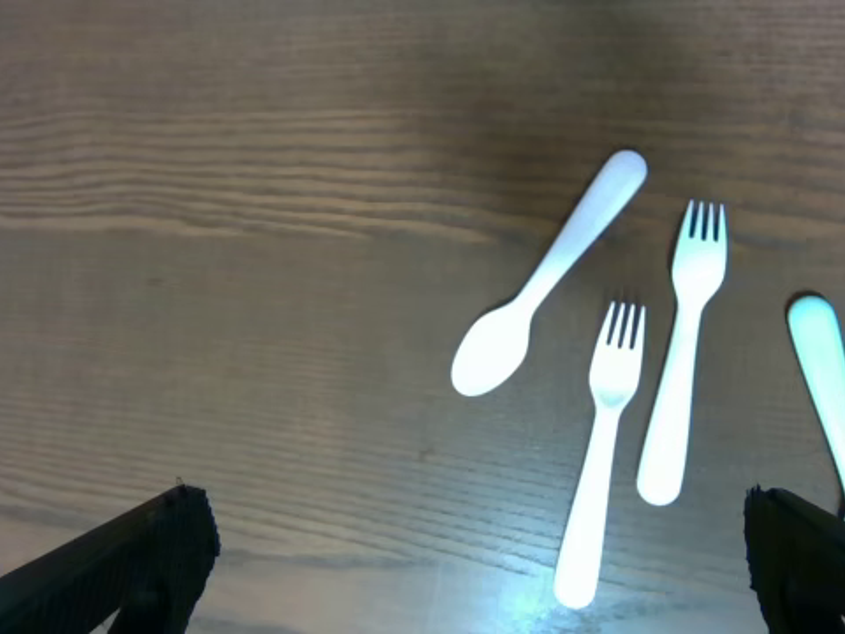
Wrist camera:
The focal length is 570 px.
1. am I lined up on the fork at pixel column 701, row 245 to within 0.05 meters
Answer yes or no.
no
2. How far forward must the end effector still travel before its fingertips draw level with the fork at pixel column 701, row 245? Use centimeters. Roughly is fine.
Still 21 centimeters.
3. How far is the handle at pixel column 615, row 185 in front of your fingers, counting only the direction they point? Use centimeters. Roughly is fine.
Around 24 centimeters forward.
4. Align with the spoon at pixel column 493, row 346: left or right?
Looks like right.
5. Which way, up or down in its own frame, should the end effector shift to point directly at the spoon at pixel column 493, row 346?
In the gripper's frame, the vertical direction toward the spoon at pixel column 493, row 346 is down.
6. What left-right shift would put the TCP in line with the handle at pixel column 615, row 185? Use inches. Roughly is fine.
Roughly 3 inches to the right for the handle at pixel column 615, row 185.
